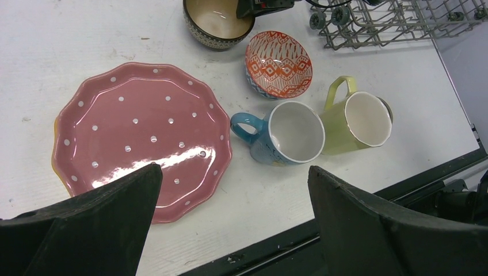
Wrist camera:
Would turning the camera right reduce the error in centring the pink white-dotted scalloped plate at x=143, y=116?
no

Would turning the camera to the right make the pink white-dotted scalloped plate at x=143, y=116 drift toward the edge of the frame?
yes

